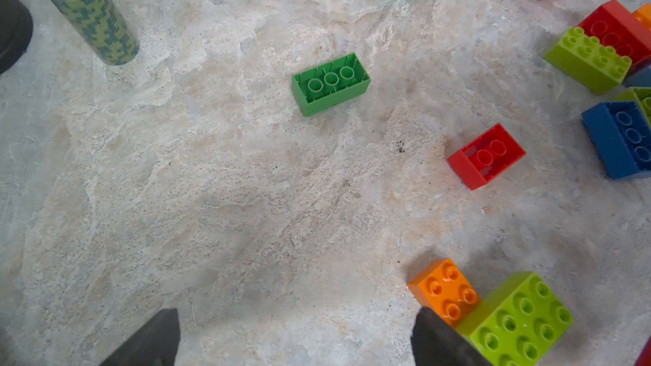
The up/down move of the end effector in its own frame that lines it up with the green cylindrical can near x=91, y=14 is 8.7 cm up.
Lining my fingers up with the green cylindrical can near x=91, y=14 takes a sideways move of 15.8 cm to the left.
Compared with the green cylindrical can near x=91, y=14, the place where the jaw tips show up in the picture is lower.
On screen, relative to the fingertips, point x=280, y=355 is lower.
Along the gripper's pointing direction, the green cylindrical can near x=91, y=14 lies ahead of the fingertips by 17.7 cm.
